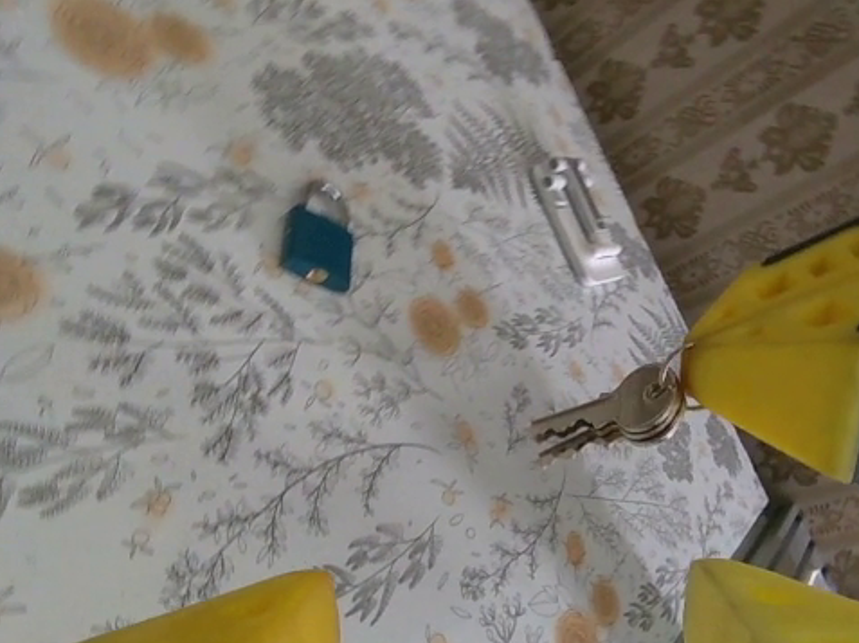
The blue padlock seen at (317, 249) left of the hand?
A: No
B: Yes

B

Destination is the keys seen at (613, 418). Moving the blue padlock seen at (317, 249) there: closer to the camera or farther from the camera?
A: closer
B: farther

A

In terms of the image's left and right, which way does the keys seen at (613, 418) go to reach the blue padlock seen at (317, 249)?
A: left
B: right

A

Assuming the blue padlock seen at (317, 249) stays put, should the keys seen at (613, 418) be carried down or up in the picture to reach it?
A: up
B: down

A

